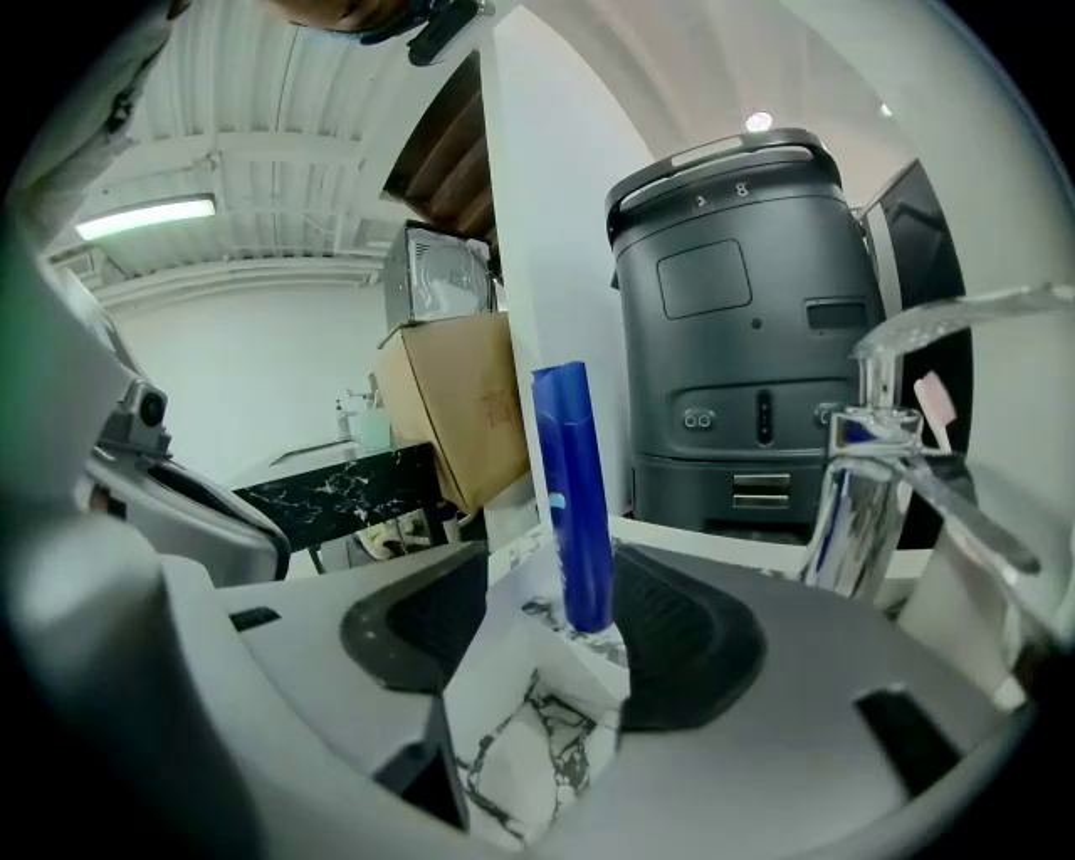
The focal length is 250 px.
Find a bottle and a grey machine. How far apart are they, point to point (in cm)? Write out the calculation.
Bottle: pixel (561, 390), depth ≈ 12.7 cm
Grey machine: pixel (744, 269), depth ≈ 31.9 cm
Offset across the image ≈ 40.5 cm
Depth offset = 31.9 - 12.7 = 19.2 cm
Distance = √(offset across the image² + depth offset²) = √(40.5² + 19.2²) = 44.8 cm
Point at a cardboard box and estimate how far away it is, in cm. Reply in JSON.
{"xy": [445, 375], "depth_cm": 54.5}
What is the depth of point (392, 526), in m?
0.94
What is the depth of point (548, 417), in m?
0.13
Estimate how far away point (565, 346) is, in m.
0.62
